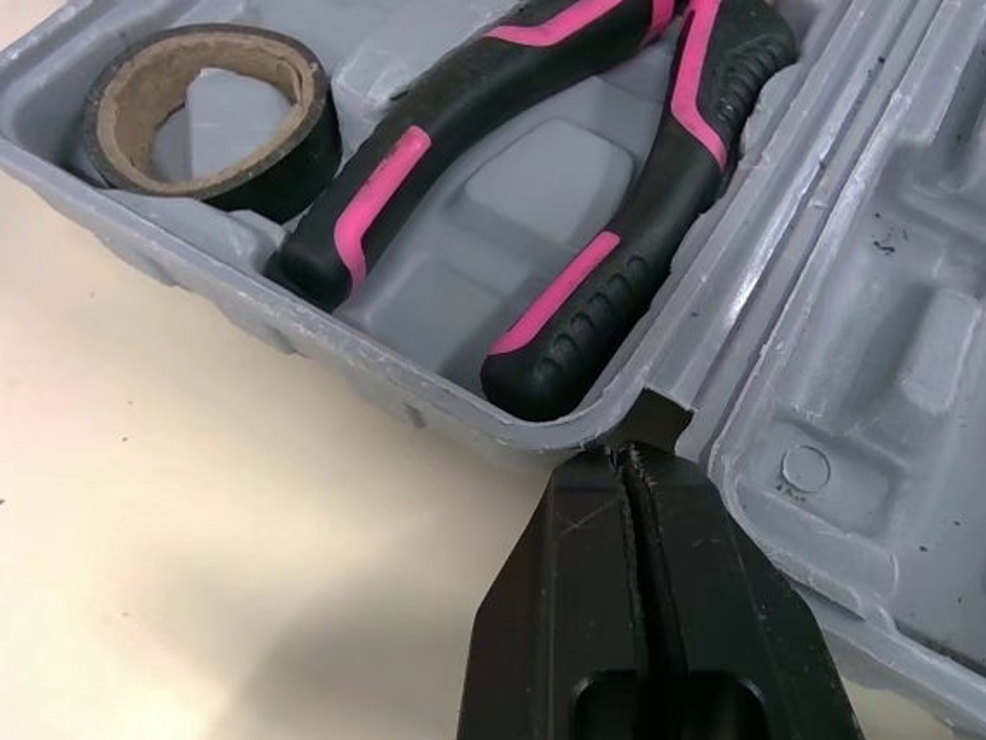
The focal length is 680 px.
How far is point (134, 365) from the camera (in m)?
0.109
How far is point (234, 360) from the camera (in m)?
0.109
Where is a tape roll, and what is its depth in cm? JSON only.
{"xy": [275, 172], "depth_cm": 11.5}
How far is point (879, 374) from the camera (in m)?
0.111
